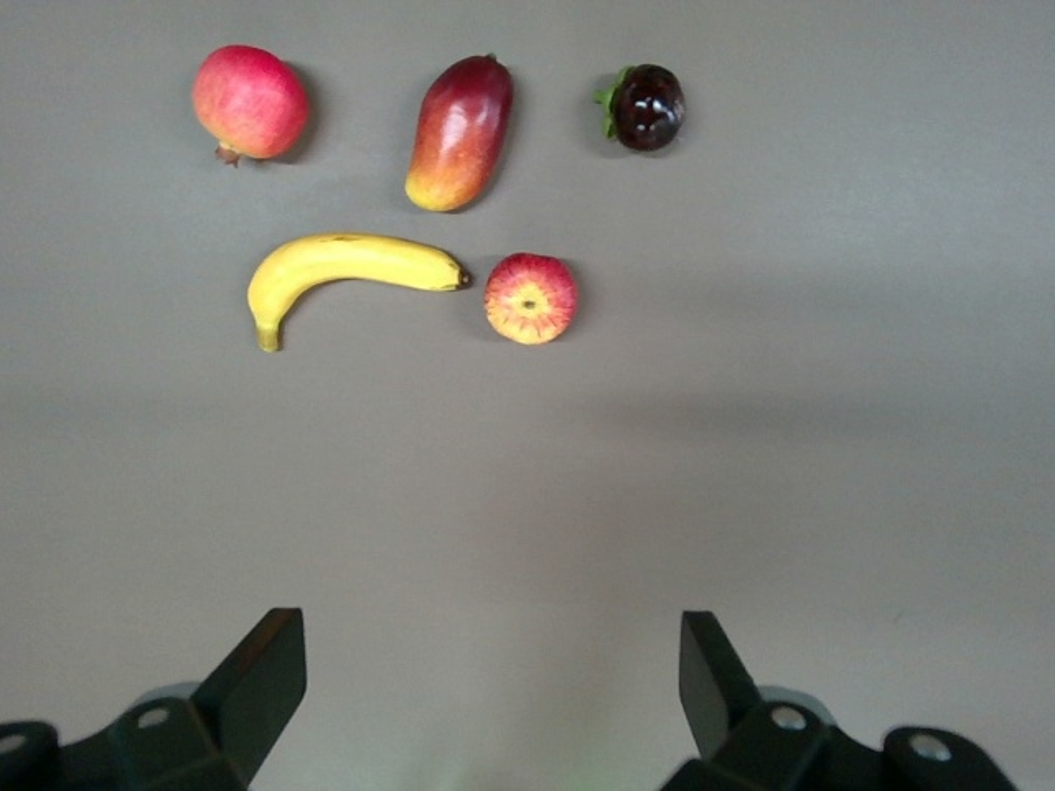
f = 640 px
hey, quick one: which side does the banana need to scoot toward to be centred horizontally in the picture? Right
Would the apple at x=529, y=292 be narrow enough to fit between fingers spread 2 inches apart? No
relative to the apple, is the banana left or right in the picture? Left
